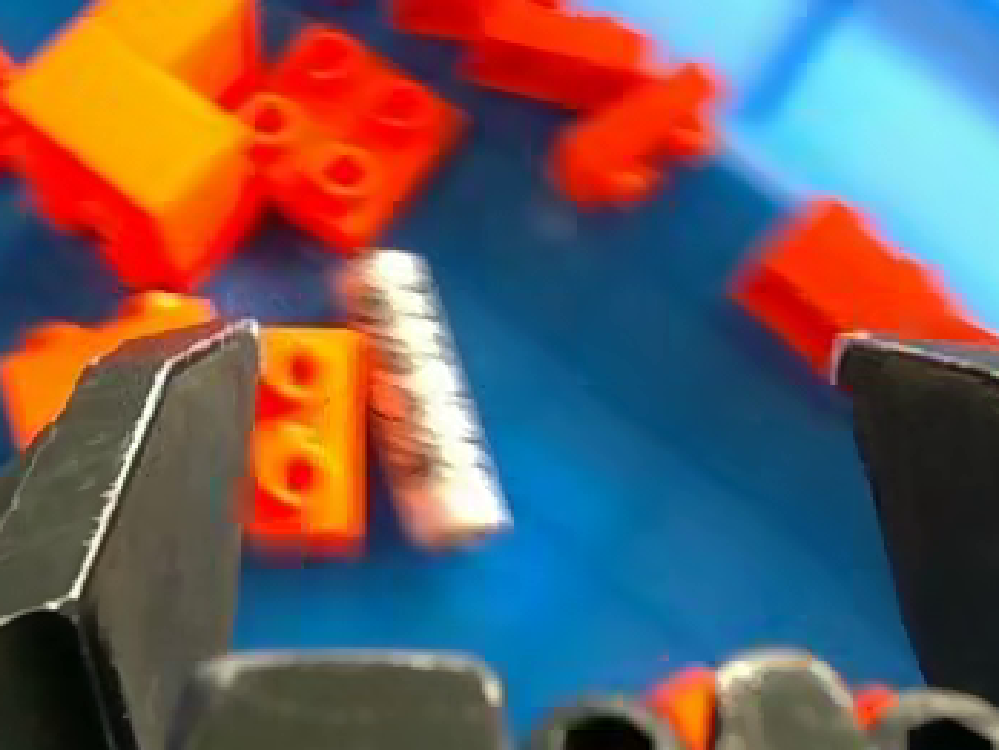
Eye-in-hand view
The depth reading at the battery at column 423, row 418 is 17 cm.
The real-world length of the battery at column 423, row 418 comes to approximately 5 cm.
